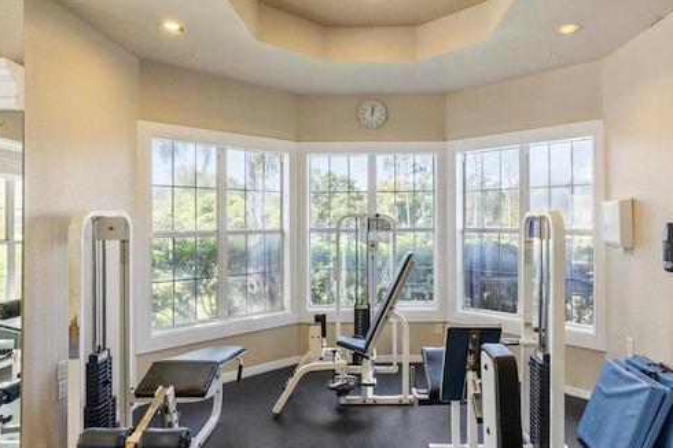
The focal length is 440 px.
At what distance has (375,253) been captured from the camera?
12.9 ft

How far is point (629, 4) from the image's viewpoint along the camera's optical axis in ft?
8.12

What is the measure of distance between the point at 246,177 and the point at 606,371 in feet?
11.3

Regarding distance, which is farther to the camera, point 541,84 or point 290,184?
point 290,184

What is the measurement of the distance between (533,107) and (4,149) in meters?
3.80

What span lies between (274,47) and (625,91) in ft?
8.64

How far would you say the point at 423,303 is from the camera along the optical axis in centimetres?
453

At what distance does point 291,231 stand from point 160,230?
1.22 meters

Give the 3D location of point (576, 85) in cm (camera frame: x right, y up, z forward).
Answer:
(200, 115, 349)

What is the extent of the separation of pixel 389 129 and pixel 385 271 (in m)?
1.46

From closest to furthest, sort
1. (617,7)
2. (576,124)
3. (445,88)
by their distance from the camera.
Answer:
(617,7) < (576,124) < (445,88)

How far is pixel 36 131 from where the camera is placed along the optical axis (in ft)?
8.80

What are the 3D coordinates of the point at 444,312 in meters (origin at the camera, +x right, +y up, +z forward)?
(1.11, -0.91, 4.43)

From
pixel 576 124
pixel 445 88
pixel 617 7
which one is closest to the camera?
pixel 617 7

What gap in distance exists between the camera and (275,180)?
4600 mm

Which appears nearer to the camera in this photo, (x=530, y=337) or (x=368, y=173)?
(x=530, y=337)

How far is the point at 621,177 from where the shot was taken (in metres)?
3.14

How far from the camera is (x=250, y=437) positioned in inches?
122

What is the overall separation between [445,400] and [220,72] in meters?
3.21

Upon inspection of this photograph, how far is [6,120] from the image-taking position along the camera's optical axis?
8.46 feet

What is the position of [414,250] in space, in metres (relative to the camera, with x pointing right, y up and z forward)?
(0.83, -0.28, 4.58)

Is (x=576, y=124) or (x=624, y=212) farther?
(x=576, y=124)

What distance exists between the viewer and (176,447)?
2.24 meters
